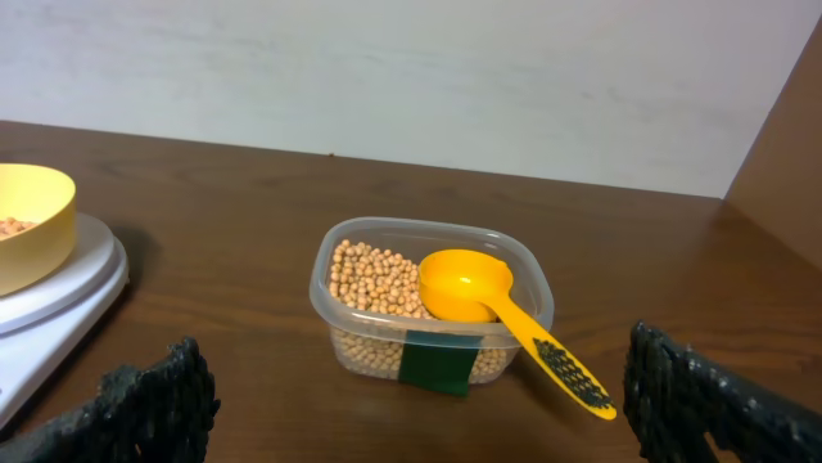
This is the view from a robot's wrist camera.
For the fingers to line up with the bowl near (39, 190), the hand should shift 27.5 centimetres to the left.
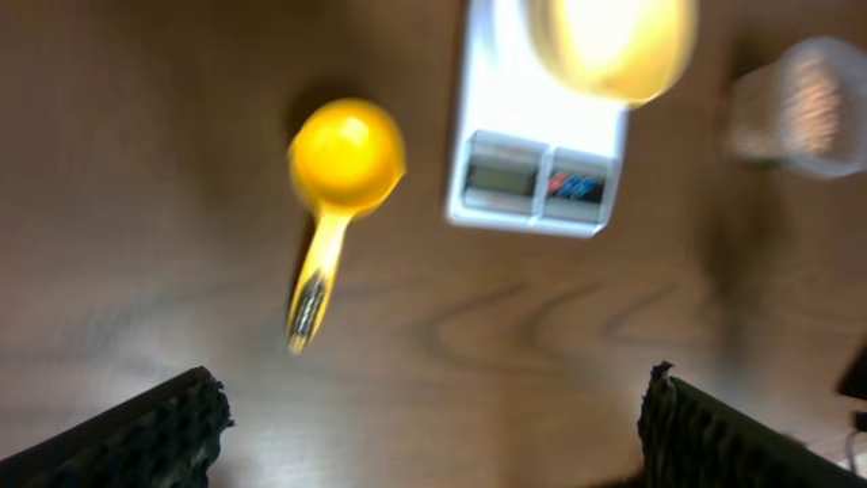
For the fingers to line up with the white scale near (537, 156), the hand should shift 7.7 centimetres to the right.
